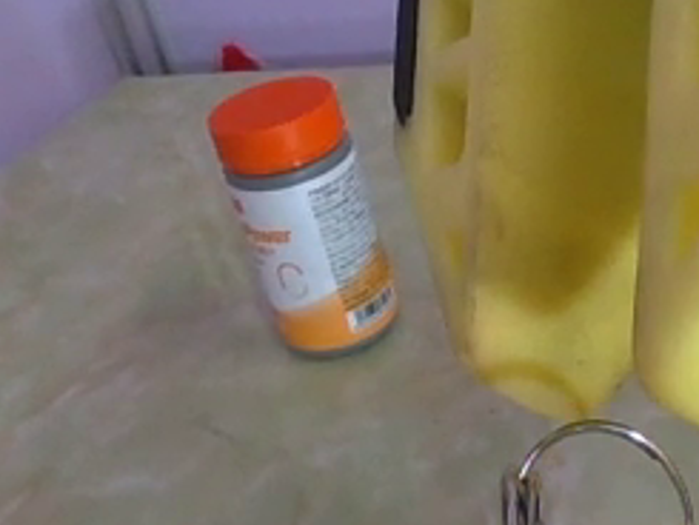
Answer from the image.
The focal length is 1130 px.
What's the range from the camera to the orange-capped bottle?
0.424 meters.
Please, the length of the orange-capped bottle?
0.114 meters.
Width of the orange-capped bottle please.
0.050 meters.
